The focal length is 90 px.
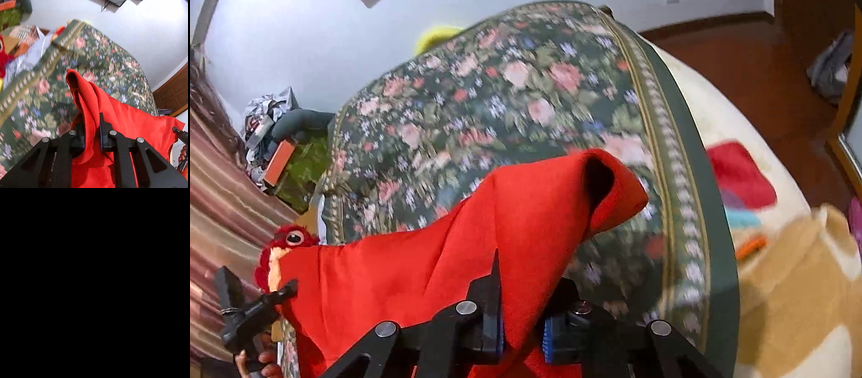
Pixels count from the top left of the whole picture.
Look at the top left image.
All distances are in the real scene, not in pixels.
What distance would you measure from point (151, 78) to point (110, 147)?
221.3 cm

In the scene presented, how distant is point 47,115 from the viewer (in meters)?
0.199

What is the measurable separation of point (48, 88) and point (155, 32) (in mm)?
1609

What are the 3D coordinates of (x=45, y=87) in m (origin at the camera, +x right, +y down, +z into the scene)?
(-0.148, -0.018, 0.244)

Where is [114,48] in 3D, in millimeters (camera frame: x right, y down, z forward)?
(125, -279, 484)

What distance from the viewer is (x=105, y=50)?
0.384m

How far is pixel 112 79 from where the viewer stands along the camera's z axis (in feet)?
1.293

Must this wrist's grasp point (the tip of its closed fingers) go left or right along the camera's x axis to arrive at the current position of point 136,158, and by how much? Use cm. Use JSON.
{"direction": "right", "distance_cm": 3.6}

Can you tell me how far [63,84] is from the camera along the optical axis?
0.289m

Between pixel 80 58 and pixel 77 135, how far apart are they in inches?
10.86

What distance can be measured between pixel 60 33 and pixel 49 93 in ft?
0.781

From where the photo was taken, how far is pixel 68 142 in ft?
0.210

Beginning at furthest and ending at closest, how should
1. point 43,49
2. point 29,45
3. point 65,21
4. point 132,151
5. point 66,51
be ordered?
1. point 65,21
2. point 29,45
3. point 66,51
4. point 43,49
5. point 132,151

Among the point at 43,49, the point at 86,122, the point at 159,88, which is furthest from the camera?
the point at 159,88

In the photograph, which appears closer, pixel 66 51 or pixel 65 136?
pixel 65 136

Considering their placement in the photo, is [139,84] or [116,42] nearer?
[139,84]

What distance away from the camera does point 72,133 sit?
0.244ft

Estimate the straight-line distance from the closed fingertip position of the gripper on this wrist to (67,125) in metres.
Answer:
0.111

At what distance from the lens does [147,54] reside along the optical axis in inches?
49.66

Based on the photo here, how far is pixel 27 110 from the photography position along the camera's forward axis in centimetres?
16.7

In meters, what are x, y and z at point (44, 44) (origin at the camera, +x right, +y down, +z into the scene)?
(-0.167, -0.167, 0.234)

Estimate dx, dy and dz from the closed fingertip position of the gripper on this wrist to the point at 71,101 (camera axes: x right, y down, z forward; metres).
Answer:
(-0.064, -0.012, 0.122)

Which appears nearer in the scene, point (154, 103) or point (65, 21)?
point (154, 103)

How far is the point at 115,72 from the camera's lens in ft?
1.378

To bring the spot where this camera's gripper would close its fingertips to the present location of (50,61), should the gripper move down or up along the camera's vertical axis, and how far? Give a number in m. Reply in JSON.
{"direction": "up", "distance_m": 0.140}

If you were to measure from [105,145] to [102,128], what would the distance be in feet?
0.065

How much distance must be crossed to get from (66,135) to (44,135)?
136 mm
